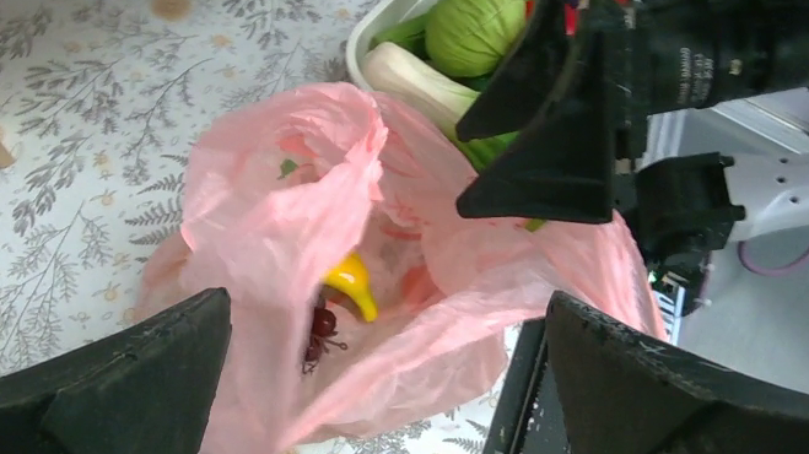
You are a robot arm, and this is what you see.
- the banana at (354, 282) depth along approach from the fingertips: 17.1 cm
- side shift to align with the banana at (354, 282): 2.8 cm left
